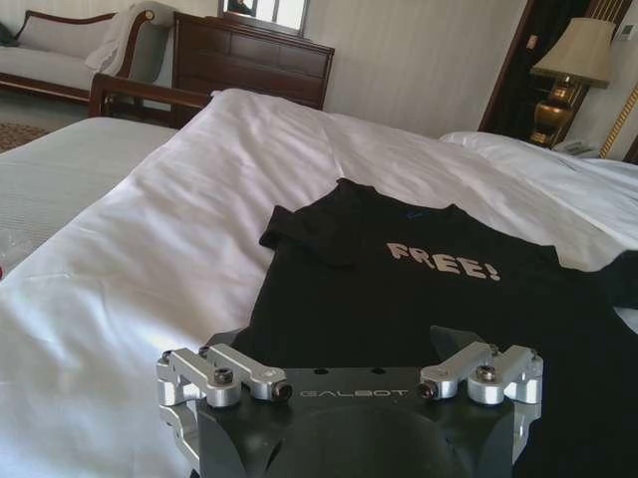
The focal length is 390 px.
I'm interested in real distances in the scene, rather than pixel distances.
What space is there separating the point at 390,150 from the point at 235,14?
2673 millimetres

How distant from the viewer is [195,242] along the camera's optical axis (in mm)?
459

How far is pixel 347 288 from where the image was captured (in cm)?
44.5

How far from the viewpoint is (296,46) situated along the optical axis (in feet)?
9.53

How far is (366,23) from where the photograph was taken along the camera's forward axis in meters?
3.29

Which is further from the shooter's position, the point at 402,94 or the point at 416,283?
the point at 402,94

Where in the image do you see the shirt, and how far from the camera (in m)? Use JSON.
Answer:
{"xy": [399, 300], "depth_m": 0.458}

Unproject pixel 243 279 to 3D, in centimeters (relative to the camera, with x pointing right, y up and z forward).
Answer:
(-8.2, -3.7, 41.9)

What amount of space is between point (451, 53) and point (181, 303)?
3.78 meters

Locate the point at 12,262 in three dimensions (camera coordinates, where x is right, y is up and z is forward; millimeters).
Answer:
(-449, -27, 567)

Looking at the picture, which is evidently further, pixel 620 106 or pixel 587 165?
pixel 620 106

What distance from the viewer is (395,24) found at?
3.32 m

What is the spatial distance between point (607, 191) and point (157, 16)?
8.884ft

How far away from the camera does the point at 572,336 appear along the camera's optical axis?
46.3cm

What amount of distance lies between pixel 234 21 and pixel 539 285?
3.14 metres

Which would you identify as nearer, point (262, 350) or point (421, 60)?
point (262, 350)

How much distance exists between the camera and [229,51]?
9.442 feet

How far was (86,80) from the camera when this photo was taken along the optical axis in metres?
2.69
